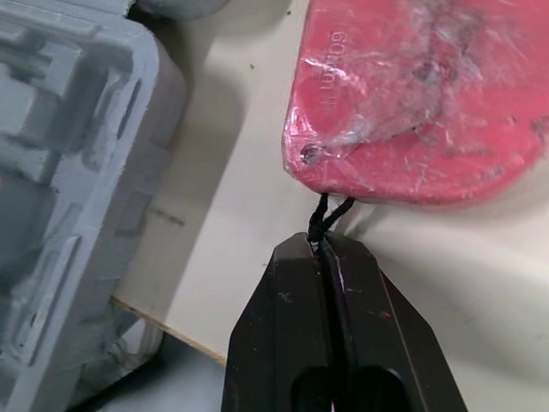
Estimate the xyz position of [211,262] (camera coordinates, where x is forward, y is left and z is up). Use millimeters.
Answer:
(110, 17, -15)

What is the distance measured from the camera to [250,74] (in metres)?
0.11

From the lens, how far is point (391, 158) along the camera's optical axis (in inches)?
3.18

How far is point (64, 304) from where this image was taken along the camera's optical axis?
101 mm

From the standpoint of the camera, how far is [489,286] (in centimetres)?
8.7

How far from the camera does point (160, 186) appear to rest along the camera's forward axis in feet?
0.38

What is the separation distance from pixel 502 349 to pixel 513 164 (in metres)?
0.04

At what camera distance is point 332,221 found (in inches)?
3.80

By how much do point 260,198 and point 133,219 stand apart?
35 millimetres

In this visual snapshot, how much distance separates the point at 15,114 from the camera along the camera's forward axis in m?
0.12

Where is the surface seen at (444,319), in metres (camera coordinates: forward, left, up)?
(0.089, -0.038, -0.026)

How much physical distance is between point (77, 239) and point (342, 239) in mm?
65

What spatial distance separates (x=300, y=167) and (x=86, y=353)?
0.269 ft

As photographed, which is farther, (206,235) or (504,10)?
(206,235)

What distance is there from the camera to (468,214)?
0.09 meters

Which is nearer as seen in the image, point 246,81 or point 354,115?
point 354,115

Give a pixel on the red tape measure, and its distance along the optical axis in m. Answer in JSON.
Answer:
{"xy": [434, 99], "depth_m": 0.079}
